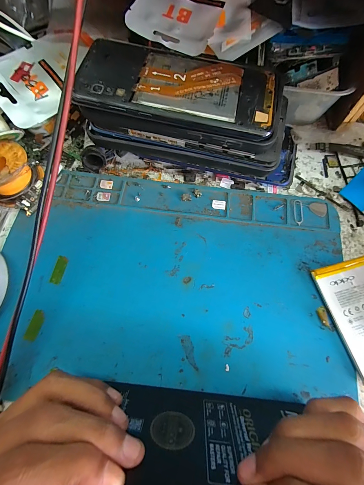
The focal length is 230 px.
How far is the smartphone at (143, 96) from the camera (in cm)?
18.6
